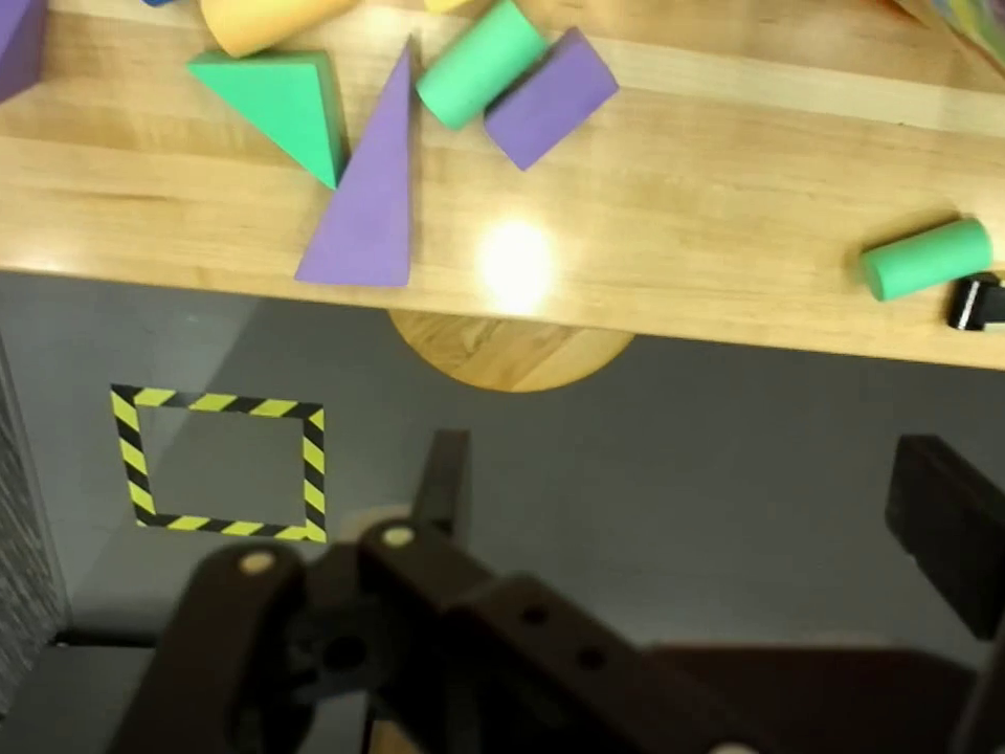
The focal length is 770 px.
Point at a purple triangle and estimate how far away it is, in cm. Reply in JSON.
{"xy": [369, 200], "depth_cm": 47.2}
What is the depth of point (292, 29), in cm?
42.4
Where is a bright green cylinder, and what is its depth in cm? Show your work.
Pixel: (927, 258)
Opposite edges: (917, 232), (934, 285)
Apparent size = sqrt((934 - 917)^2 + (285 - 232)^2) = 56 px
Actual size ≈ 3.7 cm
Distance = focal length * actual size / apparent size = 770 * 3.7 / 56 = 50.9 cm
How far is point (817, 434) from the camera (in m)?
1.92
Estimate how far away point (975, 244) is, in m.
0.50
